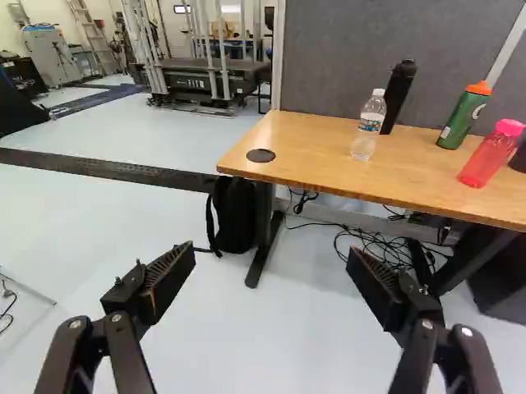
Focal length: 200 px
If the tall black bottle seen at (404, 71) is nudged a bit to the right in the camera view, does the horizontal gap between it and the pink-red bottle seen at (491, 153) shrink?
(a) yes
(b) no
a

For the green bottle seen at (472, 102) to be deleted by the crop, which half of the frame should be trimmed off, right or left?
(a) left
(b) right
b

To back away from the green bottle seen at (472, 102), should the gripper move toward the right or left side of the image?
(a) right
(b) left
b

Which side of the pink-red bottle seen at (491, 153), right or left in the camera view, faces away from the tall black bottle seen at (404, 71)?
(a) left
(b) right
b

